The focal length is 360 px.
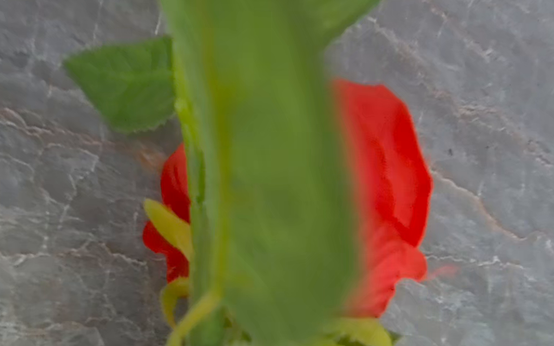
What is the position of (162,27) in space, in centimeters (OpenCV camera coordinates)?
(-4.0, -4.6, 12.8)

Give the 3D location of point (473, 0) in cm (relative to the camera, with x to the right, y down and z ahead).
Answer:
(9.0, -7.4, 20.0)

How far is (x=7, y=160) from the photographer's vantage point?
101 mm

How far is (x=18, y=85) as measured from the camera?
0.105m

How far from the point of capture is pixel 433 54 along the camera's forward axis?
18.5 centimetres

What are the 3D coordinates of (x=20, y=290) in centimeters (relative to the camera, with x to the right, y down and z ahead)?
(-7.9, 3.3, 9.8)

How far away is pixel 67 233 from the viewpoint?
0.348 feet

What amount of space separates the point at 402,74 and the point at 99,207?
0.137 m

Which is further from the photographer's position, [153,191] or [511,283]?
[511,283]

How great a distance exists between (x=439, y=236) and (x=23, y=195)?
17.0 cm

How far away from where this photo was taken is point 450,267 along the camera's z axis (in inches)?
7.08

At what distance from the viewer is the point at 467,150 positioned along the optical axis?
19.1cm

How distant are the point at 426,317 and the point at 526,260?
71mm

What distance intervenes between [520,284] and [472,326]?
0.038 m

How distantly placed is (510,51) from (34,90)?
0.710 feet

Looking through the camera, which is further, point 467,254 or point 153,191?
point 467,254

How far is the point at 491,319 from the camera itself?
0.189 m

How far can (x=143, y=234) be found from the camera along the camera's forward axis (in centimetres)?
11.6

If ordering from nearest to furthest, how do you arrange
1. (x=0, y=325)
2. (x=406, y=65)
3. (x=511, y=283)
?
(x=0, y=325) < (x=406, y=65) < (x=511, y=283)

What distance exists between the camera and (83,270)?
107 millimetres

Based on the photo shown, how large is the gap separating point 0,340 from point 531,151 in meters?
0.248

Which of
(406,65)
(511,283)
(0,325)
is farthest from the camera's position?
(511,283)
